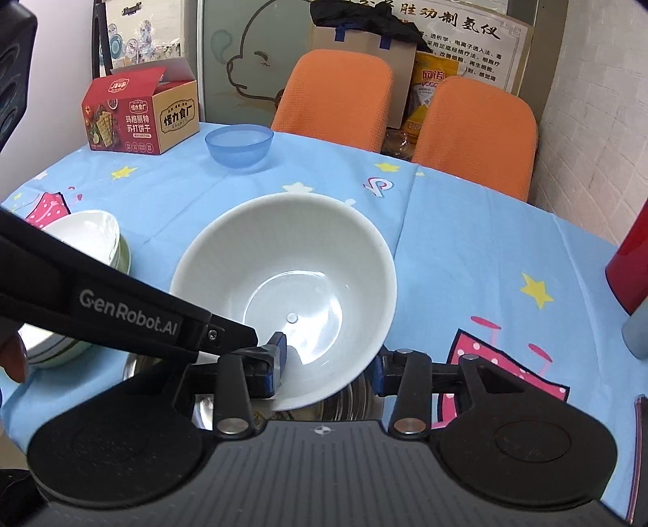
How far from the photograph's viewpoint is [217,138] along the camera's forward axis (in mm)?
412

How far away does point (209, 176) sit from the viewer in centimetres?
38.2

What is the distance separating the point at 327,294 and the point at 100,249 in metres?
0.226

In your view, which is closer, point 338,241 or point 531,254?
point 338,241

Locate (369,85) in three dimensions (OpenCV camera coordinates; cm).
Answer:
(13.0, -51.5, 75.7)

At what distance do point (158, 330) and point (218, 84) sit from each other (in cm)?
181.6

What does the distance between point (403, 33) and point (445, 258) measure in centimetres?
99.6

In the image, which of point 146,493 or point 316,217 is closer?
point 146,493

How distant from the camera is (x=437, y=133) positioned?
777 mm

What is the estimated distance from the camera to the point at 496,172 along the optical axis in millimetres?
758

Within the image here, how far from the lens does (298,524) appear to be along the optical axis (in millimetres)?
32

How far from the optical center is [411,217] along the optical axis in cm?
34.6

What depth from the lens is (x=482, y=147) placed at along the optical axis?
0.749 m

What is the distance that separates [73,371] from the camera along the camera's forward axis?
0.164 metres

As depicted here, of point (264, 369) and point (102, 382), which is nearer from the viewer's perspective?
point (264, 369)

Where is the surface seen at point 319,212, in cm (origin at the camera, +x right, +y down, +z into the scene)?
(-0.2, -2.5, 14.6)

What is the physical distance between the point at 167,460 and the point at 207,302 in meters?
0.107

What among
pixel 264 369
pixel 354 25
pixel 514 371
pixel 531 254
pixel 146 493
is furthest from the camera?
pixel 354 25

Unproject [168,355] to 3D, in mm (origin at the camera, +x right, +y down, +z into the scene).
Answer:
(-45, 26, 78)

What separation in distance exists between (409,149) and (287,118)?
0.472 metres

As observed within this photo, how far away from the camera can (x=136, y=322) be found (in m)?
0.071

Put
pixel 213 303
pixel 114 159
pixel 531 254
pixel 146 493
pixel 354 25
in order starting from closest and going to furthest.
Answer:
pixel 146 493 < pixel 213 303 < pixel 531 254 < pixel 114 159 < pixel 354 25

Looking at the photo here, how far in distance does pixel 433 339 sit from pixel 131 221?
33.8 cm
